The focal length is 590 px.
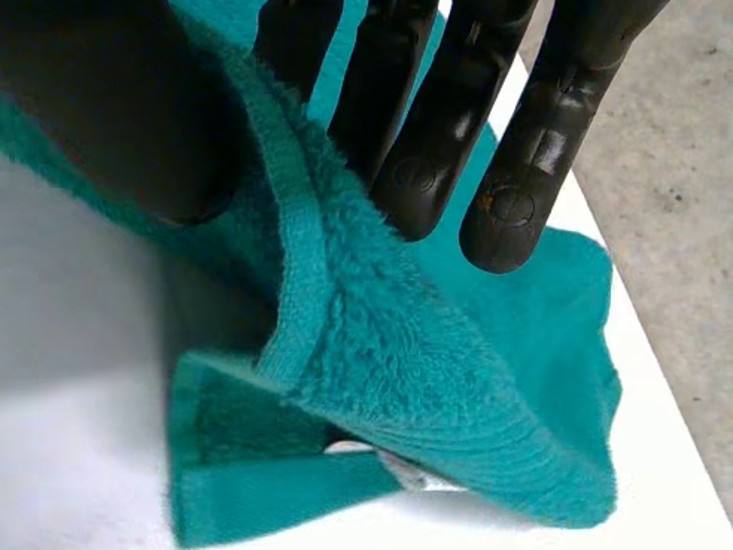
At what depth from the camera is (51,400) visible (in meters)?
0.130

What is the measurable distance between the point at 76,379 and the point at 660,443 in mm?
496

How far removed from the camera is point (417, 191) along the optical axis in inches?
4.95

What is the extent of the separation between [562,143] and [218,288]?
107 millimetres

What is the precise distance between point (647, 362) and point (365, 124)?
0.523m

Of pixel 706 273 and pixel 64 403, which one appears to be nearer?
pixel 64 403

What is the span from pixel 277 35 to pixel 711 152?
55.1 centimetres

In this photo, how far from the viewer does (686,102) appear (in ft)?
1.869

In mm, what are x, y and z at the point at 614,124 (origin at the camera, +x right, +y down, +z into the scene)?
(249, -152, 605)

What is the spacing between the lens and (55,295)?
0.139m

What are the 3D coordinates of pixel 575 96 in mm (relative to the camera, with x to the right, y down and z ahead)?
(42, -36, 119)

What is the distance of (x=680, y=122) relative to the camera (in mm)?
574

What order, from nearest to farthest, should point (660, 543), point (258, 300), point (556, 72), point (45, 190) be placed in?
point (556, 72) < point (45, 190) < point (258, 300) < point (660, 543)

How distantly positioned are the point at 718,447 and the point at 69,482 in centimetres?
62.6

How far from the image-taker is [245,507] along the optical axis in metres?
0.160

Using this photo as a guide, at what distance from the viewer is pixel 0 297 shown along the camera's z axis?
12.8 cm

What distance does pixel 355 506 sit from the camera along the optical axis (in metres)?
0.194

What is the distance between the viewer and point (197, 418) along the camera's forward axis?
0.157 meters

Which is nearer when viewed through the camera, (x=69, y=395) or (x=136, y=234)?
(x=69, y=395)

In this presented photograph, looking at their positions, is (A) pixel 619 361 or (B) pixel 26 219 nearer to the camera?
(B) pixel 26 219

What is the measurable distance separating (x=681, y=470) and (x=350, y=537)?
441 mm

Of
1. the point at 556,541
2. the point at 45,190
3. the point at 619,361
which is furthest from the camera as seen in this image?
the point at 619,361

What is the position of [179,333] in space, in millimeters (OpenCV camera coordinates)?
(-53, 16, 163)
